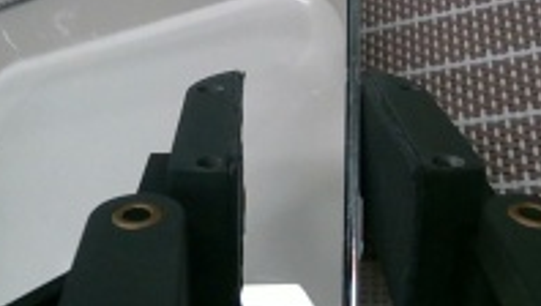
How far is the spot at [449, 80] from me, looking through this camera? 11.7 cm.
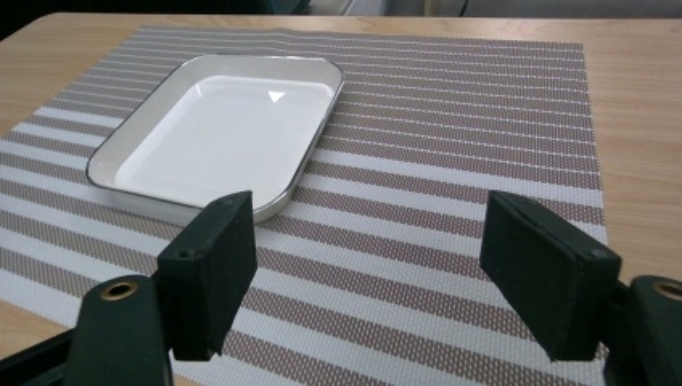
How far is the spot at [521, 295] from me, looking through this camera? 8.1 cm.
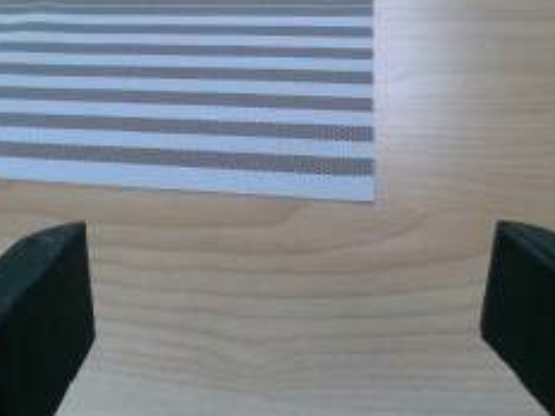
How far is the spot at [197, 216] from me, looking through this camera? 22.0 cm.
